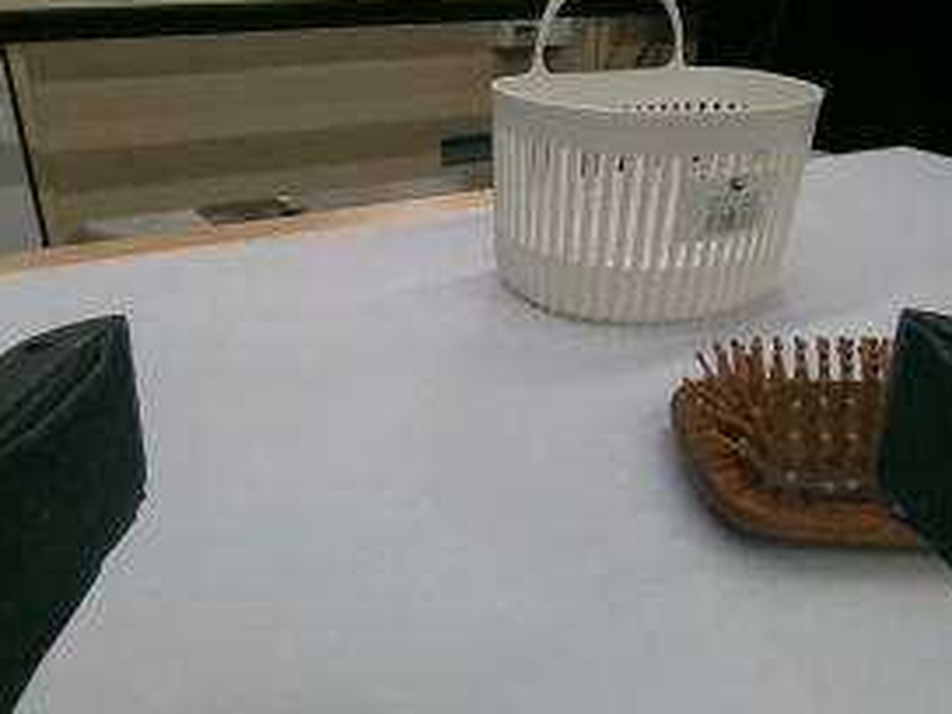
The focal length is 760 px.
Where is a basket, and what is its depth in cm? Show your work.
Pixel: (656, 190)
Edge pixels: (493, 106), (798, 185)
Span in the image = √((798 - 493)² + (185 - 106)²) = 315 px
True span ≈ 14.3 cm
Distance from the camera = focal length × true span / span in the image = 760 × 14.3 / 315 = 34.5 cm
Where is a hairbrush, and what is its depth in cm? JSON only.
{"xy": [789, 435], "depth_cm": 22.9}
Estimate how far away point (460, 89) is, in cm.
161.6
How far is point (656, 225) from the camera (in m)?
0.329
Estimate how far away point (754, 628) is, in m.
0.196
